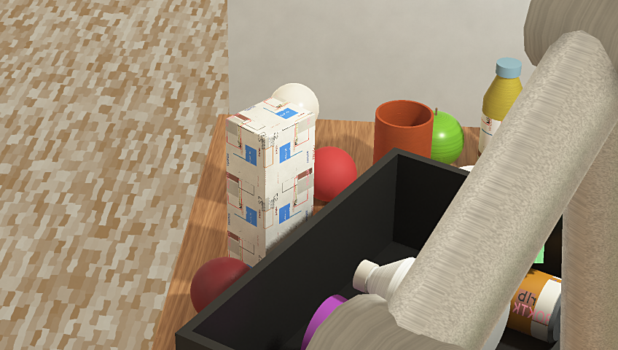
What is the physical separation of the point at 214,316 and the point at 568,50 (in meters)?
0.575

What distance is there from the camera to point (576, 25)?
0.678 meters

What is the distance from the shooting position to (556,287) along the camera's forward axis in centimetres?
128.9

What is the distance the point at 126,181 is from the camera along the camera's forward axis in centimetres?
313.5

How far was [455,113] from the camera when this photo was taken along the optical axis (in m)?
1.909

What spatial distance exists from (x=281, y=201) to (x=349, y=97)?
589mm

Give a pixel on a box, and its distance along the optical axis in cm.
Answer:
(268, 176), 131.3 cm

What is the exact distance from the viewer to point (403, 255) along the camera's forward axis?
144.8 cm

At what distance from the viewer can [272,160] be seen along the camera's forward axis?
1308 millimetres

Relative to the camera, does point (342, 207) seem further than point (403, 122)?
No

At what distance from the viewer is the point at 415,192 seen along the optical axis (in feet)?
4.668

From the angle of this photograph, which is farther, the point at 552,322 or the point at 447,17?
the point at 447,17

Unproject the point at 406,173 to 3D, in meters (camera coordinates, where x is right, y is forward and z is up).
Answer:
(0.108, 1.417, 0.002)

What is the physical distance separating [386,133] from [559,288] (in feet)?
1.035

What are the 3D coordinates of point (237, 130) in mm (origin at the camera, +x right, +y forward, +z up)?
(-74, 1312, 46)

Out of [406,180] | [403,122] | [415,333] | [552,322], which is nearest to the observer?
[415,333]

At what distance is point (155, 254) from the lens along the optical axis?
286.8cm

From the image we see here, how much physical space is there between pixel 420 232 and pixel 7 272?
1576mm
